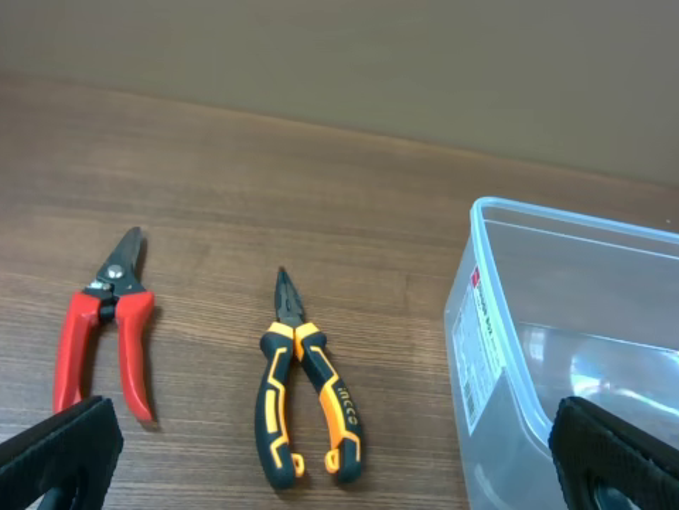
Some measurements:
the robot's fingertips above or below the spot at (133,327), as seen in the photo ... Below.
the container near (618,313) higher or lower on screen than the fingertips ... Higher.
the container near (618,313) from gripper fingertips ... 332 mm.
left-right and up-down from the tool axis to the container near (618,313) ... 214 mm right, then 121 mm down.
